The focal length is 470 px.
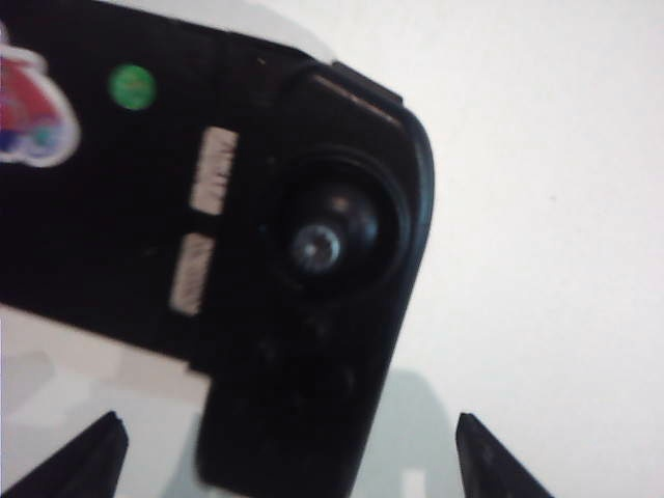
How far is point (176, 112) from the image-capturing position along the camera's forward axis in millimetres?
103

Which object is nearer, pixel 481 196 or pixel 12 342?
pixel 481 196

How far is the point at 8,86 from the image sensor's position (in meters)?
0.11

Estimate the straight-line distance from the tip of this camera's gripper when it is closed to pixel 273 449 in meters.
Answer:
0.01

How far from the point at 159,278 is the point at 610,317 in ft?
0.39

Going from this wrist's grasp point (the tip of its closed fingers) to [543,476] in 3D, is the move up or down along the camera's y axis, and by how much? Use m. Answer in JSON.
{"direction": "down", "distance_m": 0.034}

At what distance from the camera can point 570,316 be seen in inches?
5.13

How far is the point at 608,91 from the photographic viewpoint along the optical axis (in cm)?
11.3

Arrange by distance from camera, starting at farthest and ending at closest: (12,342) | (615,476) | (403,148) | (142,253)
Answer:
1. (12,342)
2. (615,476)
3. (142,253)
4. (403,148)

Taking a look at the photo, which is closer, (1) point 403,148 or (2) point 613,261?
(1) point 403,148

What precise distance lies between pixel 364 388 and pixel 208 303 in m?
0.04

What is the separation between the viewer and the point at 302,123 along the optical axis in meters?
0.09

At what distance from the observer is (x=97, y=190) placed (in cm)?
10.9

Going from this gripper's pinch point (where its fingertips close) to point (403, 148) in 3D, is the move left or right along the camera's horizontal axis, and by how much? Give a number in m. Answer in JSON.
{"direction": "right", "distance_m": 0.021}

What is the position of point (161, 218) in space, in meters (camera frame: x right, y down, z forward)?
(-0.040, -0.007, 0.108)

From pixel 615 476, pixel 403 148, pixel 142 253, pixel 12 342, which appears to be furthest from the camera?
pixel 12 342

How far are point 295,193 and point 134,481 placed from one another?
0.479ft

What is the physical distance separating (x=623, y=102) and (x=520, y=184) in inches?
1.16

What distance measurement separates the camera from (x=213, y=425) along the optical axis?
10.9cm

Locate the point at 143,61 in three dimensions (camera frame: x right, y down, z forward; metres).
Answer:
(-0.042, -0.040, 0.103)

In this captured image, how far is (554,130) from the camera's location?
0.386ft

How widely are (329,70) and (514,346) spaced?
9.3cm

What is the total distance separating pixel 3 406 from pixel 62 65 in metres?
0.14

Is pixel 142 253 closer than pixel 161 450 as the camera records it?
Yes

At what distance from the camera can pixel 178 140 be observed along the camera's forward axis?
10.4 centimetres

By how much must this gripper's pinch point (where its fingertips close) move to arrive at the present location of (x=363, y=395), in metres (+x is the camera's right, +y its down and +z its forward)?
(0.014, -0.006, 0.003)

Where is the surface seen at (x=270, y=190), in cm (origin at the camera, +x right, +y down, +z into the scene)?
(-1.4, -1.1, 9.5)
